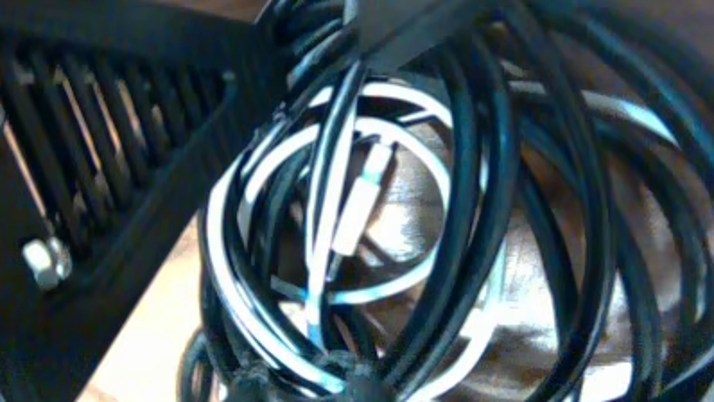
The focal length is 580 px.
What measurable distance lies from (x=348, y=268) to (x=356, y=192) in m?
0.021

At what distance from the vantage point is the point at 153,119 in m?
0.090

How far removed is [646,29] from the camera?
0.319 ft

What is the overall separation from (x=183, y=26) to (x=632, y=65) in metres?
0.071

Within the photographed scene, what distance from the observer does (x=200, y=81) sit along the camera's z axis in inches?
3.87

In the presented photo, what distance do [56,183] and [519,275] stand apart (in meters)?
0.090

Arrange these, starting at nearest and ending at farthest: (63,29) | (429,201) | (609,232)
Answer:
1. (63,29)
2. (609,232)
3. (429,201)

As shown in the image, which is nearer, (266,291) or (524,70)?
(524,70)

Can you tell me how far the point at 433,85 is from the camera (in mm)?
112

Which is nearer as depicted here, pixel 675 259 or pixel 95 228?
pixel 95 228

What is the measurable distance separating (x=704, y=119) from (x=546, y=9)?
29mm

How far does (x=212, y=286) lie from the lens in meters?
0.142

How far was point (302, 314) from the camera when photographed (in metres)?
0.141

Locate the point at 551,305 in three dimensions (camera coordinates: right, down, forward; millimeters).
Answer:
(39, 21, 121)

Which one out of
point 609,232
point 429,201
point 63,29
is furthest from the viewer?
point 429,201

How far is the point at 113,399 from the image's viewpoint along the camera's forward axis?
18.9 cm

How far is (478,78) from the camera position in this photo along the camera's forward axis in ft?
0.332

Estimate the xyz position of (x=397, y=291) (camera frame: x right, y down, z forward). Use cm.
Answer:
(0.9, 2.0, 13.2)

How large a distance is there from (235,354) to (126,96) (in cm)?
7.5

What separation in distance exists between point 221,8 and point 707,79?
0.099 meters

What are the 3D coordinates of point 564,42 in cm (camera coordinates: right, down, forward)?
(3.7, -2.9, 11.0)

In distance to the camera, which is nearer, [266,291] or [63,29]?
[63,29]

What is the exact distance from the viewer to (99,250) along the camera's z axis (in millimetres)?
79
